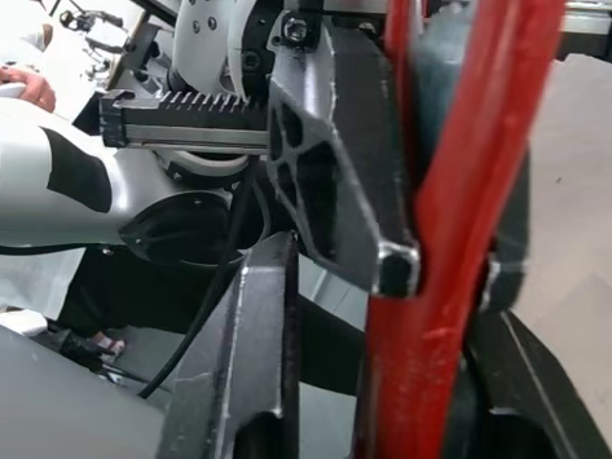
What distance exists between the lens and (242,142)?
137 millimetres

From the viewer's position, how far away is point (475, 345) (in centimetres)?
6.9

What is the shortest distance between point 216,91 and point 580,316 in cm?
16.9

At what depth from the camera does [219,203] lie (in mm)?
286

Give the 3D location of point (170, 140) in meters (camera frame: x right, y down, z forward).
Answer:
(-0.037, -0.024, 0.135)

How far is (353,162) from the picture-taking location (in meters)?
0.060

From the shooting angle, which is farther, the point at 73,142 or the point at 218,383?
the point at 73,142

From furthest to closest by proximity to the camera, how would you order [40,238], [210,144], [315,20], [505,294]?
1. [40,238]
2. [210,144]
3. [315,20]
4. [505,294]

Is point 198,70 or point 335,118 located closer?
point 335,118

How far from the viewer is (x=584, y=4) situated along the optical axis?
0.113 meters

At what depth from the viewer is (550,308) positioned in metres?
0.182

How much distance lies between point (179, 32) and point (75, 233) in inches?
4.68

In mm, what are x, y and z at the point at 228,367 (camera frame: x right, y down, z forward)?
(-10, 17, 65)

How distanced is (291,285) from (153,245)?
21.7cm

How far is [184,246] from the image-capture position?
0.283 metres

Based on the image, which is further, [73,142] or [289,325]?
[73,142]

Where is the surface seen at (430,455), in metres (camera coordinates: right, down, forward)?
(0.015, 0.027, 0.064)

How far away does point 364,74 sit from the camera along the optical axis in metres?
0.068

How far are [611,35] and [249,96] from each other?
0.290 ft

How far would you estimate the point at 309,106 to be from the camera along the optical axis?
0.230ft

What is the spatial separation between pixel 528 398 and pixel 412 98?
0.040 m

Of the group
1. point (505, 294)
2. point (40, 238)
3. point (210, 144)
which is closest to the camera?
point (505, 294)
